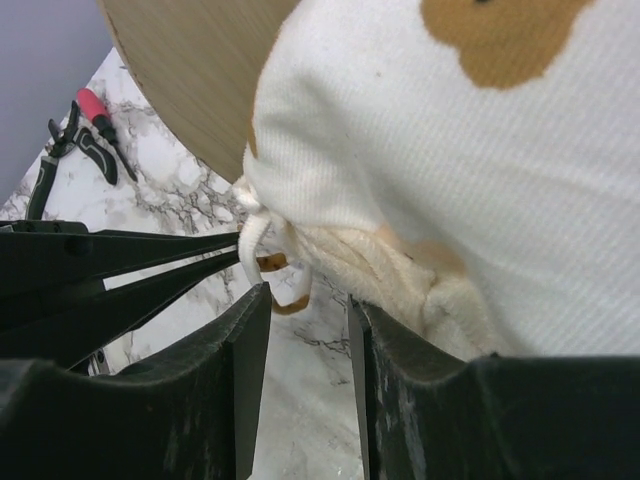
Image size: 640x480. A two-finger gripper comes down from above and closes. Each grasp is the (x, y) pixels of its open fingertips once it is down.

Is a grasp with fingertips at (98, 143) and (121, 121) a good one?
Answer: Yes

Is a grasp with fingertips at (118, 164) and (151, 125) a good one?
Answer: No

